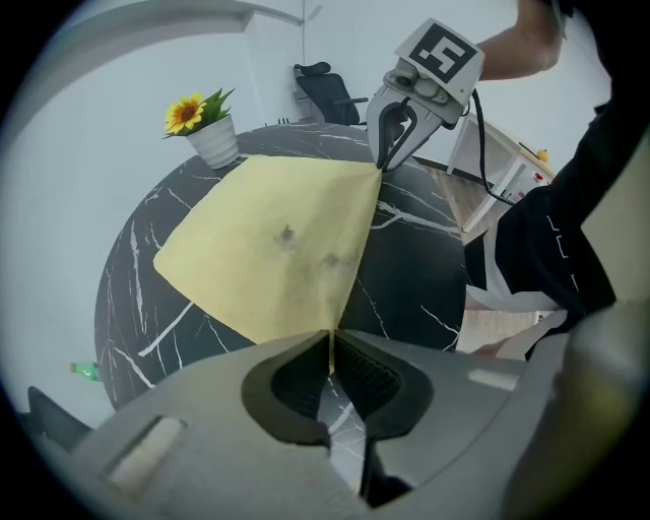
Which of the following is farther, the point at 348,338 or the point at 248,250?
the point at 248,250

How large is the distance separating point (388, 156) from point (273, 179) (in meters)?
0.174

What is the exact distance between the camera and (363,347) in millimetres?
83

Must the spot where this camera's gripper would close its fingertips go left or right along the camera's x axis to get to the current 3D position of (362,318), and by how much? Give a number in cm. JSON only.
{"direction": "right", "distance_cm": 2.0}

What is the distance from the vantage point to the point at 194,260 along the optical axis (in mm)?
156

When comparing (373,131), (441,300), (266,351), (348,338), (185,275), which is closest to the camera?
(266,351)

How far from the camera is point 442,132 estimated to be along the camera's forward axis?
1.094 m

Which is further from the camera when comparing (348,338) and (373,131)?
(373,131)

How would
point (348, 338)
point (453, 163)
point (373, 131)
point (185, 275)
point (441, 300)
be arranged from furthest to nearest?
1. point (453, 163)
2. point (373, 131)
3. point (185, 275)
4. point (441, 300)
5. point (348, 338)

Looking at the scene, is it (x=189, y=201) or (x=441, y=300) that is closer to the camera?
(x=441, y=300)

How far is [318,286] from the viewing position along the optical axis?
5.57 inches

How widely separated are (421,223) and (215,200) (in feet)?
1.000

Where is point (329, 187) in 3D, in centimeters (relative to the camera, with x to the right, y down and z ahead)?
(0.2, -9.5, 20.0)

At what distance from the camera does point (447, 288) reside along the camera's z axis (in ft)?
0.404

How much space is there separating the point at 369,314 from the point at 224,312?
0.131m

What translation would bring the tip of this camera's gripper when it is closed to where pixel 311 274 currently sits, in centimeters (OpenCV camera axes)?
(-2.4, -3.6, 3.6)

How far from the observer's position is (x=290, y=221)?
173 mm

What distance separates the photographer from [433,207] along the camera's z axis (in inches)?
6.87

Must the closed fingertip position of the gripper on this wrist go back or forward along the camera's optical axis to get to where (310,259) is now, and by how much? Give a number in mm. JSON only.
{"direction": "forward", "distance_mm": 42}

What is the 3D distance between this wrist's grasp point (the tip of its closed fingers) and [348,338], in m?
0.015

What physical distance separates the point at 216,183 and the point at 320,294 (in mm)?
288

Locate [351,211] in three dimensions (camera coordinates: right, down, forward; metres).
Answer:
(0.028, -0.053, 0.176)

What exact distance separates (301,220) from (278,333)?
12.1cm

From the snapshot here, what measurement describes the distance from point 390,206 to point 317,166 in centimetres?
14.3

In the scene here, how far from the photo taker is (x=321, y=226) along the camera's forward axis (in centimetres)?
16.7

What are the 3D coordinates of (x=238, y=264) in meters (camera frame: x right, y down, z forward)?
(-0.098, 0.009, 0.154)

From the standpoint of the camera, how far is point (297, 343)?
8.7cm
